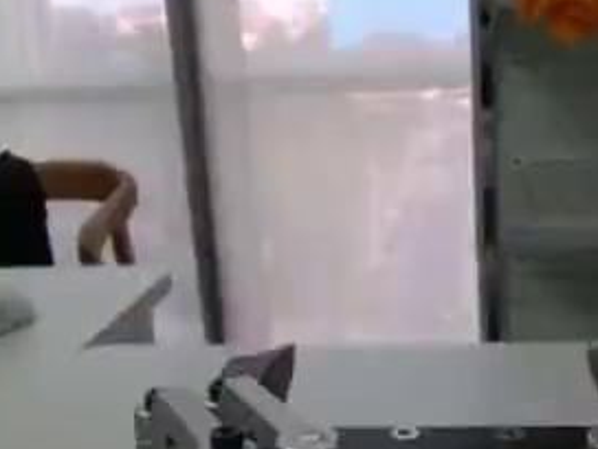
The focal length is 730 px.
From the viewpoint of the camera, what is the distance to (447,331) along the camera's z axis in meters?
1.795

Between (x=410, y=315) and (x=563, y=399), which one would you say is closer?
(x=563, y=399)

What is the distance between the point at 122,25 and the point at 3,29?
0.317m

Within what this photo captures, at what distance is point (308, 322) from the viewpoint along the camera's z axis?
1897 millimetres

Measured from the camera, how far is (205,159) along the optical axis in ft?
6.064

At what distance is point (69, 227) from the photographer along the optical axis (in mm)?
1943

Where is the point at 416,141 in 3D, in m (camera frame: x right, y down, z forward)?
(0.283, -0.196, 1.696)

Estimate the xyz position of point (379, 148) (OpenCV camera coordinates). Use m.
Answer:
(0.197, -0.183, 1.727)

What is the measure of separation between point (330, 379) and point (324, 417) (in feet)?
0.173

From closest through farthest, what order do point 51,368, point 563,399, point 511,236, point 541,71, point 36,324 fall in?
point 563,399 → point 51,368 → point 36,324 → point 511,236 → point 541,71

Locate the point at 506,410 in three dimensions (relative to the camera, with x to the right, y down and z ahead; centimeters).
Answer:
(14.0, 12.4, 47.6)

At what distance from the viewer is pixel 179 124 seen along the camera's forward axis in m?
1.833

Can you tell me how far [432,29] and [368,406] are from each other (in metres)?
1.282

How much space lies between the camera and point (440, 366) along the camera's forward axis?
21.39 inches

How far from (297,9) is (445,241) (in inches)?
25.67

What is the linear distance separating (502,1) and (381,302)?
95.1 cm

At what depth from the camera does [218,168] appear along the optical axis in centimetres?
185.1

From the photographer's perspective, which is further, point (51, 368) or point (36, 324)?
point (36, 324)

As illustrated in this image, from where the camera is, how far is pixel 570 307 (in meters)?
1.455

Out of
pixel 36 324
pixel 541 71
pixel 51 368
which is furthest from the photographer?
pixel 541 71

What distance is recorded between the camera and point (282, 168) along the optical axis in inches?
71.17

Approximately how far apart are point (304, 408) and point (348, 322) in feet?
4.488

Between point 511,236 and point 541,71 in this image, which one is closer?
point 511,236
